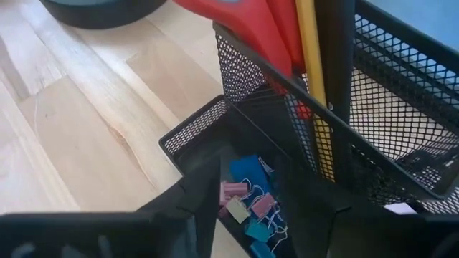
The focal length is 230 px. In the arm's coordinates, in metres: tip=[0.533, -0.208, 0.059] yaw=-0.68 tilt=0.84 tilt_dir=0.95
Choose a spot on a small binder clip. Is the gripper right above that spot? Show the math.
Small binder clip: at (263, 204)
Going straight down, the gripper lands at: (250, 193)
Offset right in the picture ~ 0.008 m
Offset up in the picture ~ -0.007 m
Picture right, in the arm's axes = (cos(yaw), sin(yaw)) = (cos(-0.68), sin(-0.68)) = (0.778, -0.629)
Picture up, in the arm's axes = (-sin(yaw), cos(yaw)) = (0.629, 0.778)
Move = offset right * picture right + offset up * picture up = 0.008 * (0.778, -0.629) + (-0.007) * (0.629, 0.778) = (0.002, -0.010) m
New position = tip + move = (0.533, -0.208) + (0.002, -0.010) = (0.535, -0.218) m
Length of the move = sqrt(0.002**2 + (-0.010)**2) = 0.010 m
Lined up (within 0.02 m)? 0.010 < 0.02, so yes
